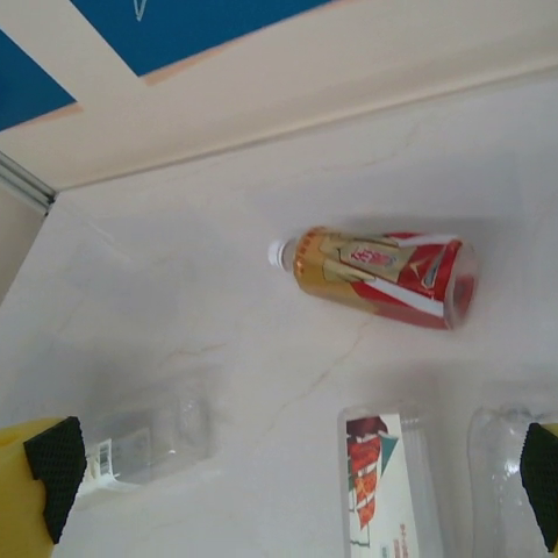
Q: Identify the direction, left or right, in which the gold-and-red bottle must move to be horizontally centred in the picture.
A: left
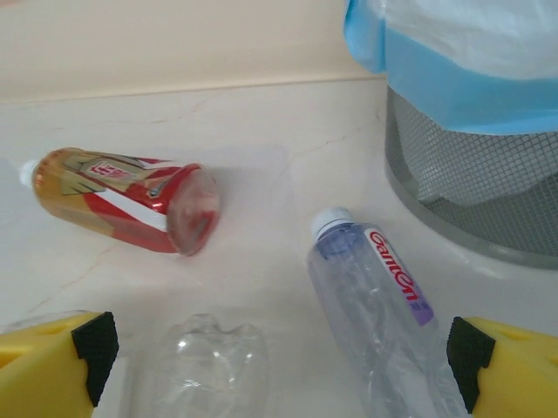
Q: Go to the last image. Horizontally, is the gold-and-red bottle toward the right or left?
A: left
